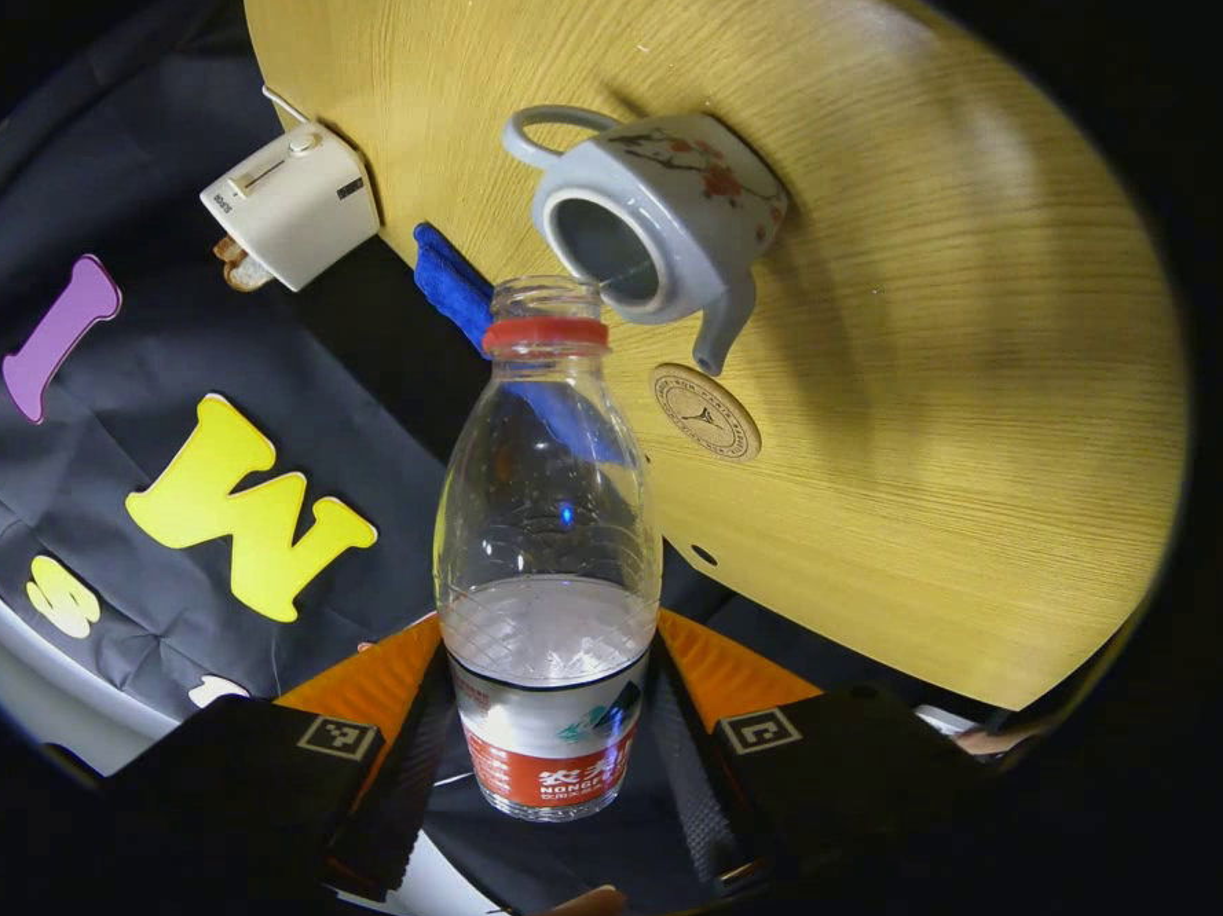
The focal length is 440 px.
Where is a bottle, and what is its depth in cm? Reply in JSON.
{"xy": [546, 541], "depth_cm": 9.1}
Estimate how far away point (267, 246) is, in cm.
30.1
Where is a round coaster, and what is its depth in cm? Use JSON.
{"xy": [699, 403], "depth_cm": 32.6}
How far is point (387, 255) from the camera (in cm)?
54.4
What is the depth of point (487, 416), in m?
0.100
